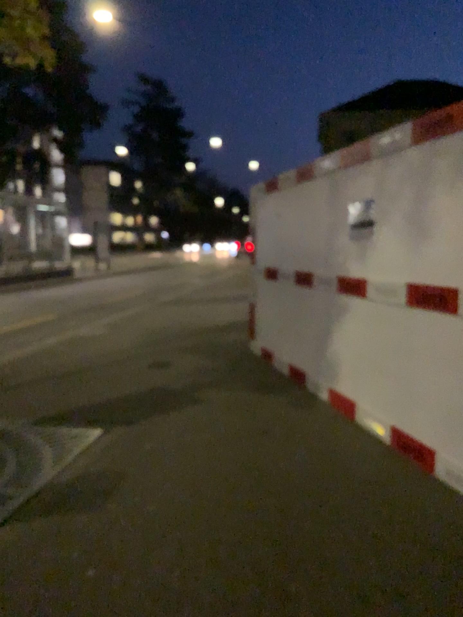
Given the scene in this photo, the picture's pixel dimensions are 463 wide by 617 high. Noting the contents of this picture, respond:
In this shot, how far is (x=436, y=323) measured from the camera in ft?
10.2

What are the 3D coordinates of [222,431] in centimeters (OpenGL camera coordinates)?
(-6, -96, -389)

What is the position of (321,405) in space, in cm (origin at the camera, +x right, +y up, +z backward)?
(78, -90, -456)

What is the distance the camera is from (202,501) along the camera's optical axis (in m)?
2.83

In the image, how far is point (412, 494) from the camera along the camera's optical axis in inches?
112

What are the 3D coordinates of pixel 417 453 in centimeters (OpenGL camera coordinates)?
(115, -94, -324)

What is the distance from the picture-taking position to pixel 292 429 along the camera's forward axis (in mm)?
3924

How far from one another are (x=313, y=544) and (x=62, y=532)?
3.94ft

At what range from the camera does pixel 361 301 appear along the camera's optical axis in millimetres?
3941

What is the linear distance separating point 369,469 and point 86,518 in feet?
5.39

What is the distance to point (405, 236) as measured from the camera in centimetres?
335

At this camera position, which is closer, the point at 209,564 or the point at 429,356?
the point at 209,564

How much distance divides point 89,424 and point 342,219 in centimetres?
257

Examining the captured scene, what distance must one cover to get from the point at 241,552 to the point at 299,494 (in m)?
0.63

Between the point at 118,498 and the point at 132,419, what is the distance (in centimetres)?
132

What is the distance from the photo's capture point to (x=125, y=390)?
4.98 meters

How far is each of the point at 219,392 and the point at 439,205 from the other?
2692mm

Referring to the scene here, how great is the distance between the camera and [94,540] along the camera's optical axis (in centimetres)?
247

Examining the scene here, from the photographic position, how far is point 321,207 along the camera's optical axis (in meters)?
4.59
